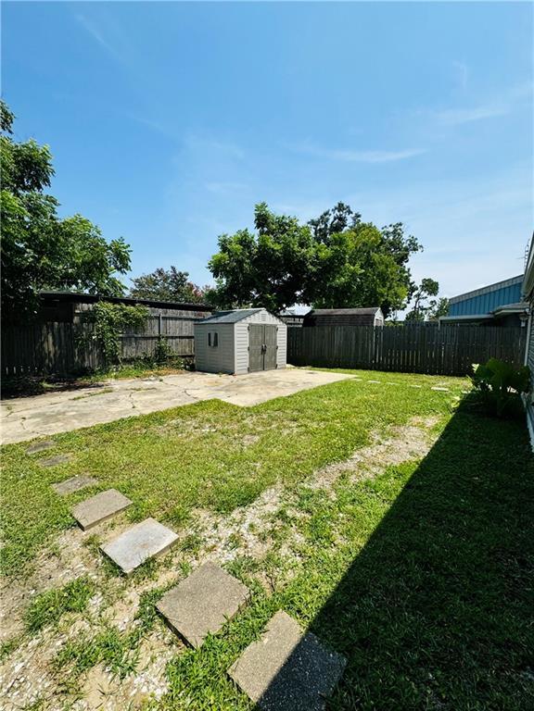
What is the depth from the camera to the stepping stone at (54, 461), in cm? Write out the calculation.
Edges: (41, 464), (71, 457)
Actual size parallel to the image plane: about 32.8 cm
Apparent size = sqrt((71 - 41)^2 + (464 - 457)^2) = 31 px
Focal length: about 290 px
Distance = focal length * actual size / apparent size = 290 * 32.8 / 31 = 306.8 cm
